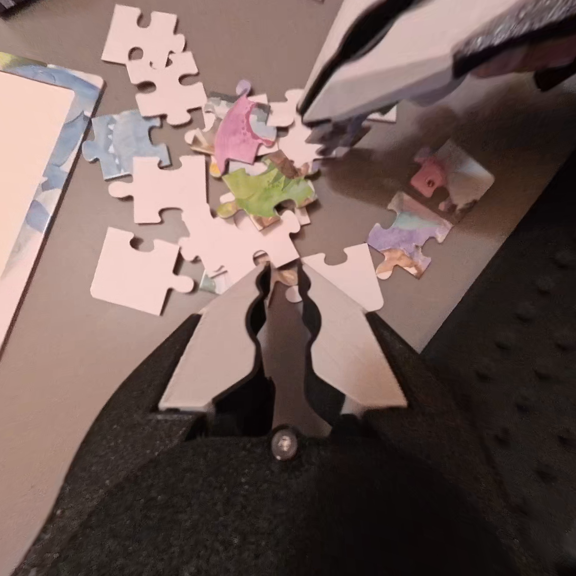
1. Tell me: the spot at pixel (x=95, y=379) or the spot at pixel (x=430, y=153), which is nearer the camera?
The spot at pixel (x=95, y=379).
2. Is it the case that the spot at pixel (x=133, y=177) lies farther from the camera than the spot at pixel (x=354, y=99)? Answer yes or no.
Yes.
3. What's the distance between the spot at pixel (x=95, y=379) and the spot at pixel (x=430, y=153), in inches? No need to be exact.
Approximately 11 inches.
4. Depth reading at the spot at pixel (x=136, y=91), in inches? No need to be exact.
Approximately 7 inches.
